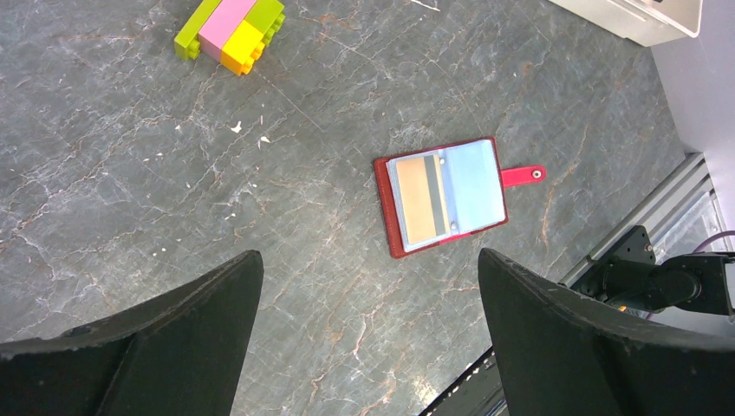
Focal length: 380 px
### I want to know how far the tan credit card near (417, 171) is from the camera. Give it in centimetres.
Roughly 38.9 cm.

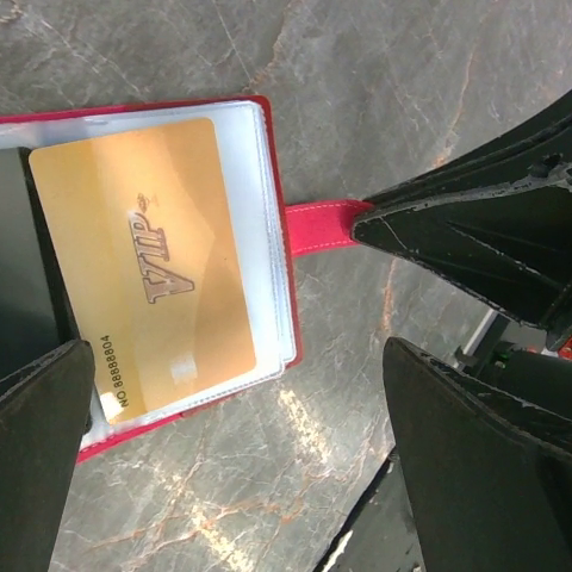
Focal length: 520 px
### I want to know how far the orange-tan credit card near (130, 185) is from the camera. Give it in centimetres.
Roughly 14.9 cm.

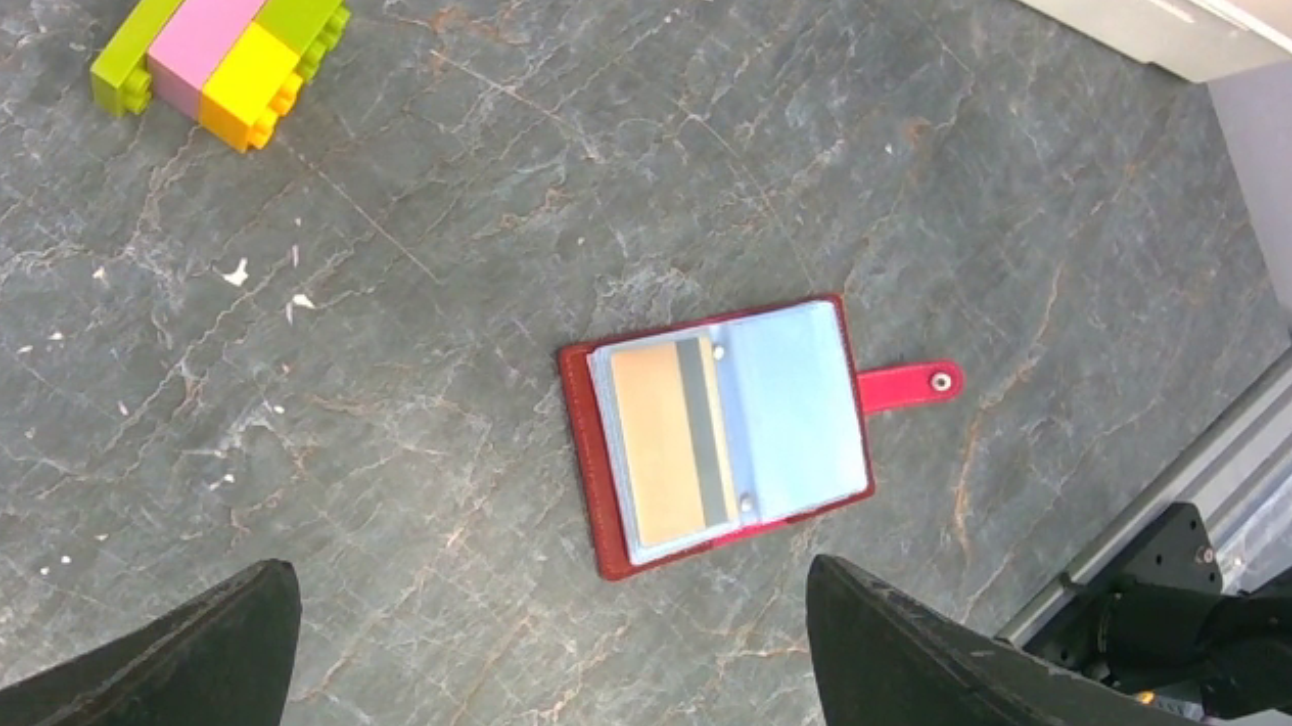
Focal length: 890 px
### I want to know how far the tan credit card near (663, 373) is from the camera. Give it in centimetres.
Roughly 39.2 cm.

